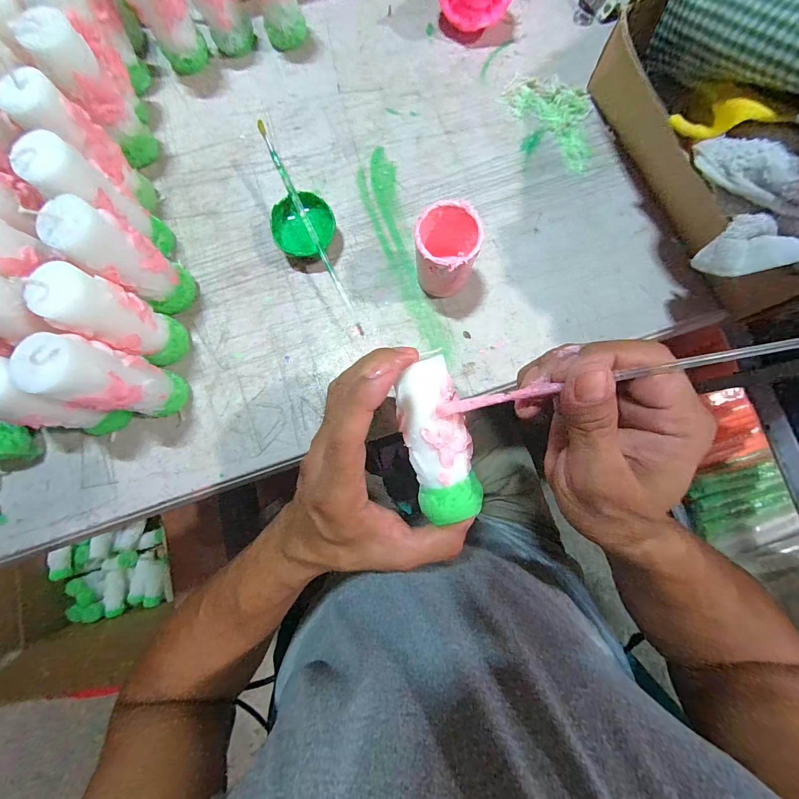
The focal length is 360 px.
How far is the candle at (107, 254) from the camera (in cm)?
27.3
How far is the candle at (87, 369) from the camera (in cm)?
25.8
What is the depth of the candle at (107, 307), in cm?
26.6
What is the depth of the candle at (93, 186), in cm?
28.2
